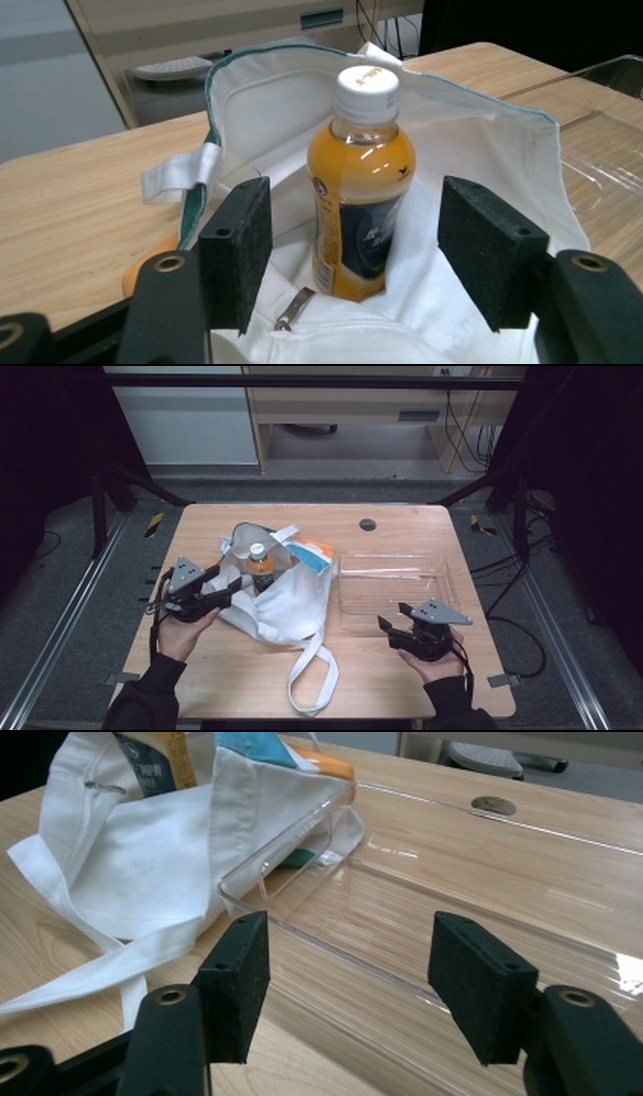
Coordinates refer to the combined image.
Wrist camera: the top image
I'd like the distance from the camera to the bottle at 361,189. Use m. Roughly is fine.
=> ~0.17 m
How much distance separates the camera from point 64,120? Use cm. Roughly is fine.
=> ~120 cm
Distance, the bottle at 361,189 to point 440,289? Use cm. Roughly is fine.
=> ~10 cm
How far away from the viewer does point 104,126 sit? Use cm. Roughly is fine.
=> ~128 cm
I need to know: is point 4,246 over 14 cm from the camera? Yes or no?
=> yes
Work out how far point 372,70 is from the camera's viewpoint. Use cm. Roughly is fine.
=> ~16 cm
